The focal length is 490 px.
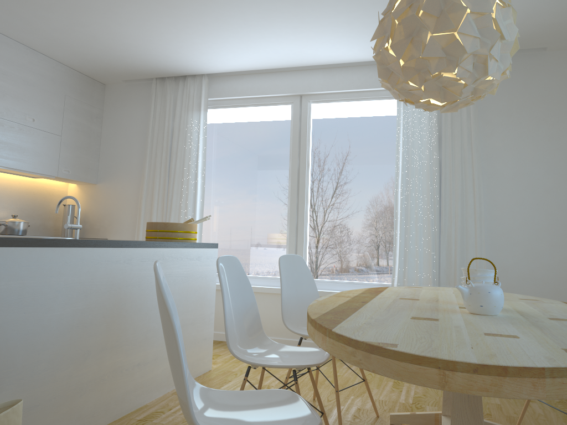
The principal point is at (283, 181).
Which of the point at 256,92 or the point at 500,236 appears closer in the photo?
the point at 500,236

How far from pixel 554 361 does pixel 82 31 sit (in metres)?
4.22

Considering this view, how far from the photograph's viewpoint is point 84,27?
162 inches

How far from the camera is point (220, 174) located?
5.15m

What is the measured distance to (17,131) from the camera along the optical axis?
4.46 meters

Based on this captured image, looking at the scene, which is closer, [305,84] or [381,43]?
[381,43]

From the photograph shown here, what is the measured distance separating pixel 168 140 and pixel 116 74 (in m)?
0.92

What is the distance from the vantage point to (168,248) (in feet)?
10.2

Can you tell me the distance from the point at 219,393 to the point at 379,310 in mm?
650

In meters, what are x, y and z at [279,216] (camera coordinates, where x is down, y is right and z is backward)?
(0.34, -0.04, -4.89)

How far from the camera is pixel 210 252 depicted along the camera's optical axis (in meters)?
3.70

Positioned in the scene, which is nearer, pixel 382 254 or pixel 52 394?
pixel 52 394

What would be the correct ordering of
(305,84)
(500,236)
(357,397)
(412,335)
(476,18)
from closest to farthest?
(412,335) < (476,18) < (357,397) < (500,236) < (305,84)

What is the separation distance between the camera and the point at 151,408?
2808mm

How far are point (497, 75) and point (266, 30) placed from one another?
7.76 ft

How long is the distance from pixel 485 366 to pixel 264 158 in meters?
4.08

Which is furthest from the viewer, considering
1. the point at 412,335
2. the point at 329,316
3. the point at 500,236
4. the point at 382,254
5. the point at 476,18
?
the point at 382,254

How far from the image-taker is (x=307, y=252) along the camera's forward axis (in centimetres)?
475

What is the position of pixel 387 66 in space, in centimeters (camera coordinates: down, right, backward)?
(-51, 46, -219)

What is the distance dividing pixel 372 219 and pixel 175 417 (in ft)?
8.44

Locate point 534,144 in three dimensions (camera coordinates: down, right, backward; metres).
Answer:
(-0.32, 2.14, -4.19)

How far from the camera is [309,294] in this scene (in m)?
3.09

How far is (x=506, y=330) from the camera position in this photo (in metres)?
1.49
